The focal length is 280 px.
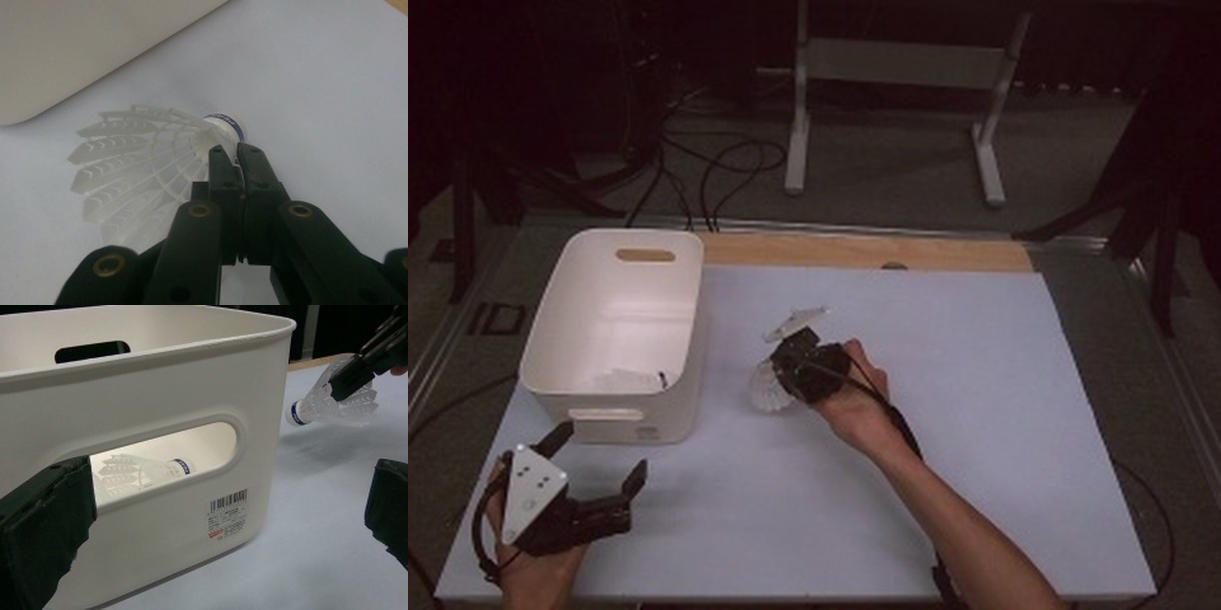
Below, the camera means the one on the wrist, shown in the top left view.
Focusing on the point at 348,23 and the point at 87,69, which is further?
the point at 348,23

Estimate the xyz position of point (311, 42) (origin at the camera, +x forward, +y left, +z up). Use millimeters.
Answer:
(227, -89, 91)

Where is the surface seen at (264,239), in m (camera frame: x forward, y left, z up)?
(0.079, -0.017, -0.025)

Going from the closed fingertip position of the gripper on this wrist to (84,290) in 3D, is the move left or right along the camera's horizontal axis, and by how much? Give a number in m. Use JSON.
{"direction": "left", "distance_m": 0.032}

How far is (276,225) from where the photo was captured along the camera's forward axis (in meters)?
0.075

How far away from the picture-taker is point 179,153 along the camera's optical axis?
0.164 metres

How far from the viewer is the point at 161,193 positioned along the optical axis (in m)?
0.160

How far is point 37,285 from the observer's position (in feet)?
0.479

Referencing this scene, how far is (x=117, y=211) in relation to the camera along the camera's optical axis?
0.158 meters

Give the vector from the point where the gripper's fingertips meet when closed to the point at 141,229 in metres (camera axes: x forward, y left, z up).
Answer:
(0.043, 0.044, -0.035)

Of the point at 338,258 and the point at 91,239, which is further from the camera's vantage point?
the point at 91,239

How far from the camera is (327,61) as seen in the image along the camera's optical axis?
22.1 cm

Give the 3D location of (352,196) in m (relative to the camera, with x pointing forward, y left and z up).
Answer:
(0.180, -0.098, -0.029)

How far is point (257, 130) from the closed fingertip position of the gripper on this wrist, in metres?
0.088

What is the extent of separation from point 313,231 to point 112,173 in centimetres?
12.5

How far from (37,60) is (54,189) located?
7.4 centimetres

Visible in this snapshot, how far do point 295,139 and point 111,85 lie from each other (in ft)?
0.440

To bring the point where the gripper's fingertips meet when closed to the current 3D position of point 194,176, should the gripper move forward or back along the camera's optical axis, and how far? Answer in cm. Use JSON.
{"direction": "forward", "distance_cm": 5.0}

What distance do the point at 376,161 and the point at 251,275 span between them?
11.9 centimetres

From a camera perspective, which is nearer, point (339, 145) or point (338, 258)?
point (338, 258)

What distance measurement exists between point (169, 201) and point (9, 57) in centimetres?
10.6

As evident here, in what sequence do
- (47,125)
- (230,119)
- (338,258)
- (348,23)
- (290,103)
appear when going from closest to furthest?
1. (338,258)
2. (230,119)
3. (47,125)
4. (290,103)
5. (348,23)

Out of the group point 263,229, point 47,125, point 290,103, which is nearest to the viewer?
point 263,229

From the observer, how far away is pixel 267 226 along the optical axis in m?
0.079

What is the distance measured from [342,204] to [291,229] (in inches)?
5.19

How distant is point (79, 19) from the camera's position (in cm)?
13.7

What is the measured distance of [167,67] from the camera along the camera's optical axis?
0.672ft
